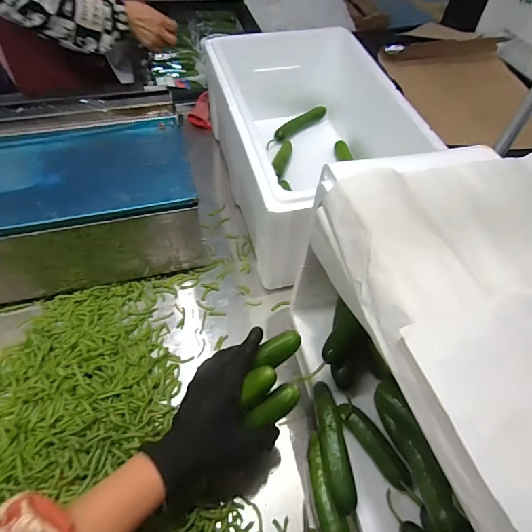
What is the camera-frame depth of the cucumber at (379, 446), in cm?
45.9
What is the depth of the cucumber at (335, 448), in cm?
45.9
